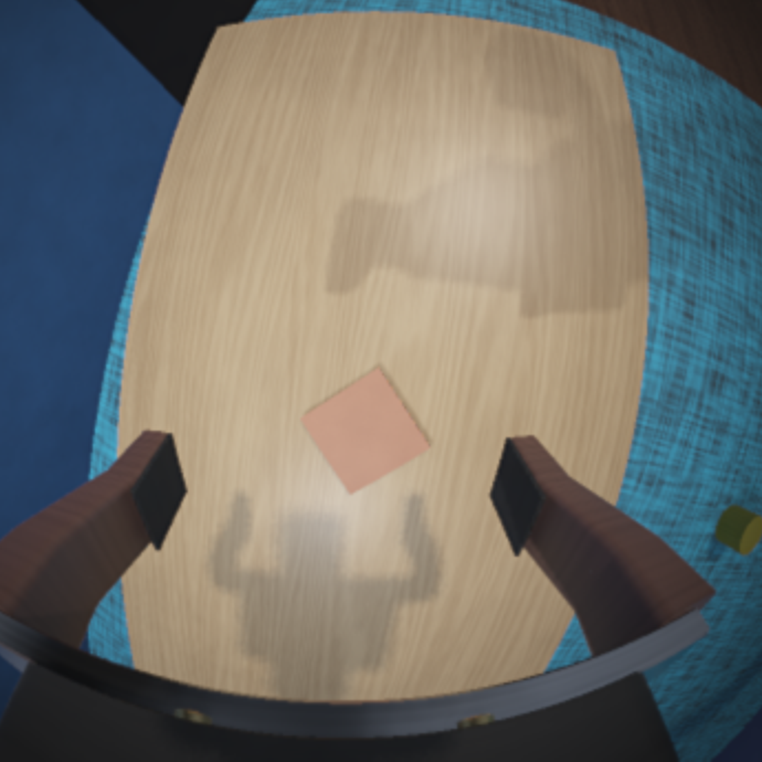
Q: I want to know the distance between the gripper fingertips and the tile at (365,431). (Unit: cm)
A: Around 10.8 cm
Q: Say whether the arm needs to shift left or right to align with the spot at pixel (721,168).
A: Right
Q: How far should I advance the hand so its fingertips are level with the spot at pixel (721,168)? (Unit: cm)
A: Around 12.4 cm
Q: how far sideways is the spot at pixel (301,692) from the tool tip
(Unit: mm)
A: 28 mm to the left
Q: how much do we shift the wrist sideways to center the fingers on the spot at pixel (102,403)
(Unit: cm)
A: 17.3 cm to the left
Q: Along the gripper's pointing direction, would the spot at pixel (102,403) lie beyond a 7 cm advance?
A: Yes
